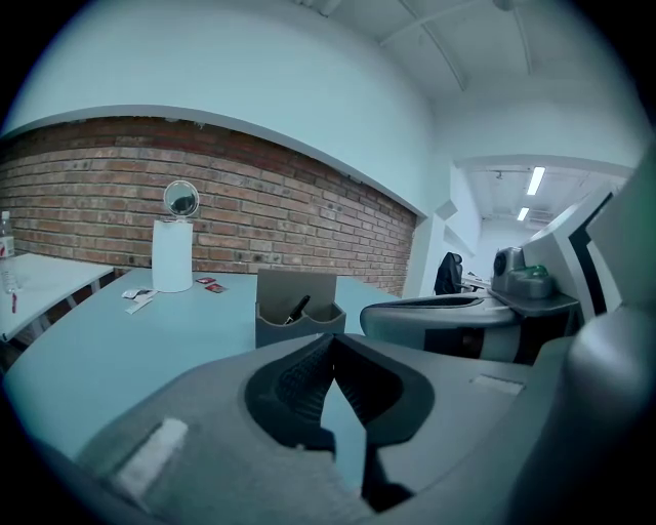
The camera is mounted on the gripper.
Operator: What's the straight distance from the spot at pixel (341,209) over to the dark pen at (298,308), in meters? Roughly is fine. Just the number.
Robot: 0.80
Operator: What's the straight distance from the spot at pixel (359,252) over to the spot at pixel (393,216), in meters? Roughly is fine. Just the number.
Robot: 0.48
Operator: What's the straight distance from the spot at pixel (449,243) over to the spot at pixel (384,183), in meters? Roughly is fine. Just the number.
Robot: 1.96
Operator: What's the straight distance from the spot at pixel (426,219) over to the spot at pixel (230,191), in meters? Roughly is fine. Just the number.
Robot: 1.62
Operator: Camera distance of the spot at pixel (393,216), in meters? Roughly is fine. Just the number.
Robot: 1.23
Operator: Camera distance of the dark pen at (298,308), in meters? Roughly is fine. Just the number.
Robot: 0.25
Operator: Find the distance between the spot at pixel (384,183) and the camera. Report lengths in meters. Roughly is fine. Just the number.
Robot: 0.92
